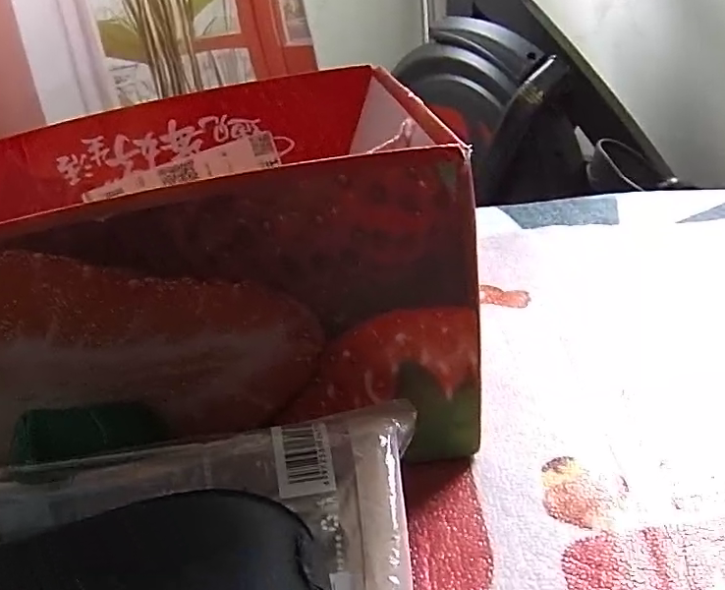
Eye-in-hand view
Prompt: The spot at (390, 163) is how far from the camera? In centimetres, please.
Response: Roughly 24.4 cm

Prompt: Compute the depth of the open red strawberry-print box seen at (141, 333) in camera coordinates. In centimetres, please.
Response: Roughly 26.0 cm

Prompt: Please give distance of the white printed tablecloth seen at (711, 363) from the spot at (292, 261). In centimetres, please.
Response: Roughly 22.9 cm

